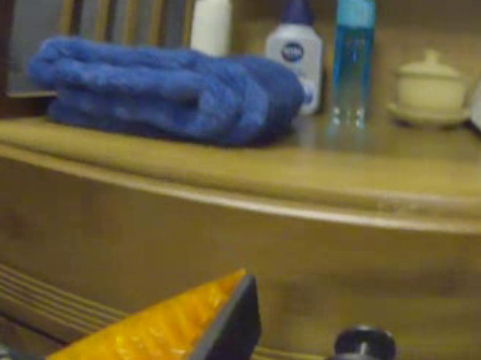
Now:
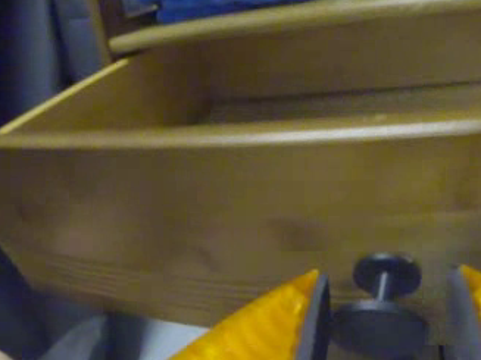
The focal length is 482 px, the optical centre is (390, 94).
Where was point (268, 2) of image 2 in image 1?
[189, 135]
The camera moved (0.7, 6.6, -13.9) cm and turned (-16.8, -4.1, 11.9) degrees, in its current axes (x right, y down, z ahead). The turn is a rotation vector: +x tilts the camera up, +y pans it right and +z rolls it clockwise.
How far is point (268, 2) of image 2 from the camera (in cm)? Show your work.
In image 1: (189, 135)
Lens distortion: too large to triangulate
Estimated depth: about 42.0 cm
